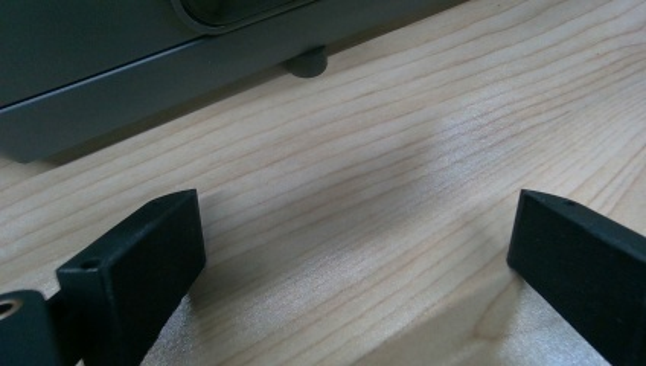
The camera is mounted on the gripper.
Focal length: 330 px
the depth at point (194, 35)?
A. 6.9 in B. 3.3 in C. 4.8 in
C.
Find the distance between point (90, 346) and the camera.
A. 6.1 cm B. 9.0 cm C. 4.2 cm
A.
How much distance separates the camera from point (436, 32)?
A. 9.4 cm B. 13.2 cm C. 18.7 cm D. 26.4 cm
C.
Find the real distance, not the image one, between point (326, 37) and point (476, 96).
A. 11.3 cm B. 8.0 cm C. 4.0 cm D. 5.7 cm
B.
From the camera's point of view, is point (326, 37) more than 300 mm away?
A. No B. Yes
A.
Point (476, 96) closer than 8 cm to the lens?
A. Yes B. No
B.
